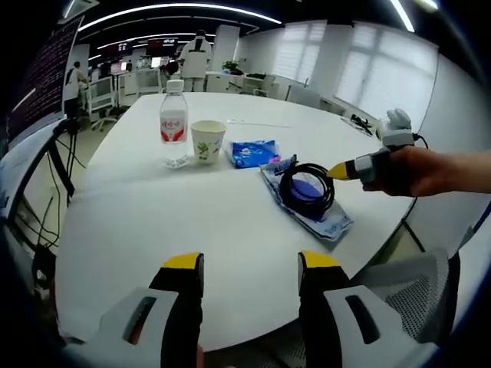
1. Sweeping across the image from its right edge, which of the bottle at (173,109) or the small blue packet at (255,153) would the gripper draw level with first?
The small blue packet.
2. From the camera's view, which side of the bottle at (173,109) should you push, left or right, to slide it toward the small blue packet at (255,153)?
Left.
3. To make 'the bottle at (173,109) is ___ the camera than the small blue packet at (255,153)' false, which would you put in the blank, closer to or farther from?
Farther from.
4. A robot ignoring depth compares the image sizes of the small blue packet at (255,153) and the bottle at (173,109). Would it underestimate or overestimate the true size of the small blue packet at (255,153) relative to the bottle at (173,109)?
Underestimate.
